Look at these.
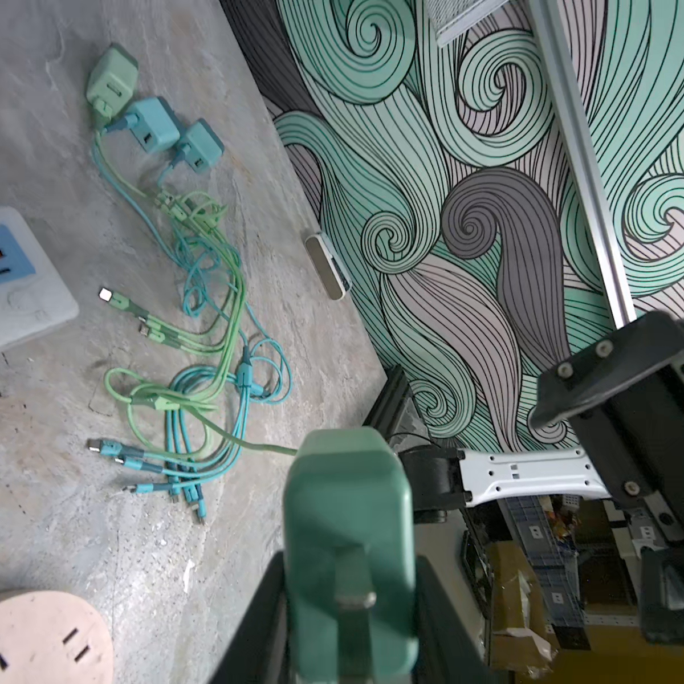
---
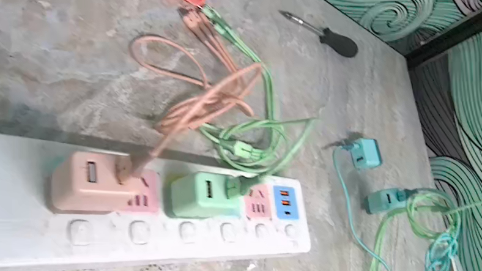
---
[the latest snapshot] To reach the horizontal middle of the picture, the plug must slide right.
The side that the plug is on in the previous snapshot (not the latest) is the left.
